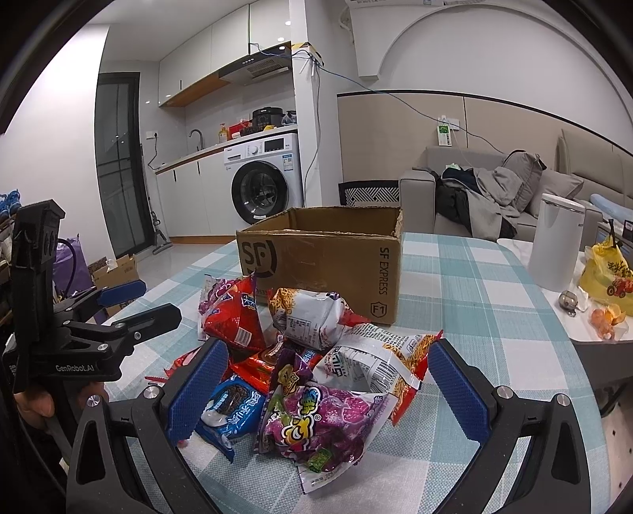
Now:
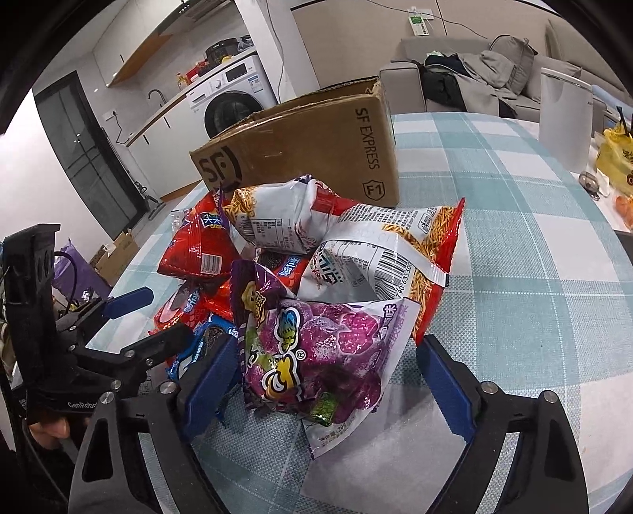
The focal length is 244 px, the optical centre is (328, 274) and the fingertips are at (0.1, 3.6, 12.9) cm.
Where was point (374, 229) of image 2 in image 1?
[377, 346]
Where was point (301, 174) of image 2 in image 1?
[328, 287]
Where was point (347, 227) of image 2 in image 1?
[358, 340]
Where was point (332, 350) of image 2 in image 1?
[338, 418]
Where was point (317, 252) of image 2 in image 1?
[331, 351]
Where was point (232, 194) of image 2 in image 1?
[274, 289]
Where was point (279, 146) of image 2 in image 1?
[315, 258]
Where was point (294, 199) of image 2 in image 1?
[323, 309]
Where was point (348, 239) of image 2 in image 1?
[358, 348]
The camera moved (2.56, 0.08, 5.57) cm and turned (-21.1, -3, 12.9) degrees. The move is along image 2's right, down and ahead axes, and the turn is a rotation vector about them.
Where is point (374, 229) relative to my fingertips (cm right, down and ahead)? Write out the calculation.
Match in image 1: (377, 346)
Lens distortion: too large to triangulate
Estimated depth: about 12.0 cm
Right of the camera = (x - centre x) * depth / focal length = (374 - 328) * 12.0 / 244 = 2.3 cm
Down from the camera = (y - centre y) * depth / focal length = (229 - 274) * 12.0 / 244 = -2.2 cm
Offset = (right, down, depth) - fingertips = (2.3, -2.2, 12.0) - (0.1, 3.6, 12.9) = (2.2, -5.8, -0.9) cm
Would closing now pinch that exact spot? no
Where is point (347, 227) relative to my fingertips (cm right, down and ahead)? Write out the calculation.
Match in image 1: (358, 340)
Lens distortion: small
With the camera's turn undone = (358, 340) rotated by (21.1, 3, -12.9) degrees = (374, 240)
Parallax in x = 374 - 347 = 27 px
Pixels from centre = 374 - 328 = 46 px
Depth = (focal length * move right - pixels from centre * move ahead) / parallax = (244 * 2.56 - 46 * 5.57) / 27 = (624.64 - 256.22) / 27 = 368.42 / 27 = 13.6 cm
Right of the camera = (x - centre x) * depth / focal length = (347 - 328) * 13.6 / 244 = 1.1 cm
Down from the camera = (y - centre y) * depth / focal length = (227 - 274) * 13.6 / 244 = -2.6 cm
Offset = (right, down, depth) - fingertips = (1.1, -2.6, 13.6) - (0.1, 3.6, 12.9) = (1.0, -6.2, 0.7) cm
Would closing now pinch that exact spot? no
